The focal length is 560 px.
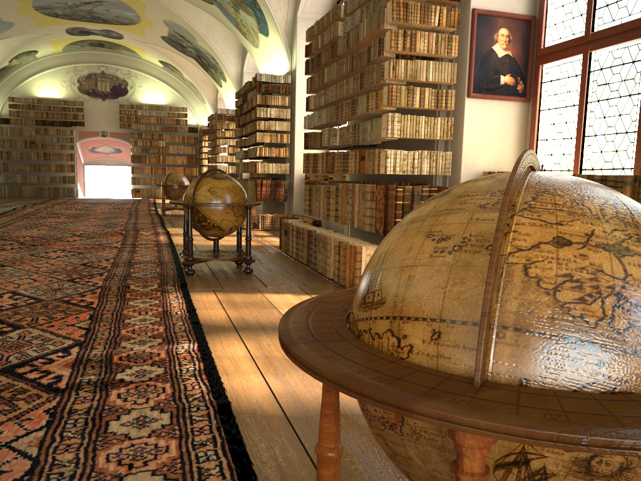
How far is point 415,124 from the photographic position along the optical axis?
6.40 m

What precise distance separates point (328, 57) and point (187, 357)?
18.7 feet

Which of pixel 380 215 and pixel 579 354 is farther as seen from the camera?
pixel 380 215

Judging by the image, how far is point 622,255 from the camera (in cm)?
110

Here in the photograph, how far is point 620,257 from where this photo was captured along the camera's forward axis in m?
1.09

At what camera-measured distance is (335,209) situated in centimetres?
816

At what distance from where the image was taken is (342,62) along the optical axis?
7.77 metres

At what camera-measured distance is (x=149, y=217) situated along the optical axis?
16.4m

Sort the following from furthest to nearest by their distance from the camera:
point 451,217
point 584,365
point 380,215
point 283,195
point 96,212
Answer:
point 96,212 → point 283,195 → point 380,215 → point 451,217 → point 584,365

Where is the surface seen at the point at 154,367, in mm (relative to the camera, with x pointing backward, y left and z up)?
(-3854, 1154, -803)

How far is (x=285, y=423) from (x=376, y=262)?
196 centimetres

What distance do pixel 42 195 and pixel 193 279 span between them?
77.6 ft

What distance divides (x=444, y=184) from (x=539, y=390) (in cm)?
622

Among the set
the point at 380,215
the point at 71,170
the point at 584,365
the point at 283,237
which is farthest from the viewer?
the point at 71,170

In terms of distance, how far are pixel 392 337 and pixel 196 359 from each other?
3.07 metres

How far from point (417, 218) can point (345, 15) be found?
731 centimetres

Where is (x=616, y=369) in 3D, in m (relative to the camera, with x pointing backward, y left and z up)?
(-1.02, -0.55, -0.22)

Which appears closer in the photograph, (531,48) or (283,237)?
(531,48)

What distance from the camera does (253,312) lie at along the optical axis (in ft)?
18.2

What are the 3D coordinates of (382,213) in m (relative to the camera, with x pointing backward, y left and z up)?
(-6.47, -0.73, 0.45)

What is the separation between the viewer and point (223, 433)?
288 centimetres

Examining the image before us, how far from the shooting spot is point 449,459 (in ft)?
3.78

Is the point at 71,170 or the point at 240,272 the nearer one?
the point at 240,272
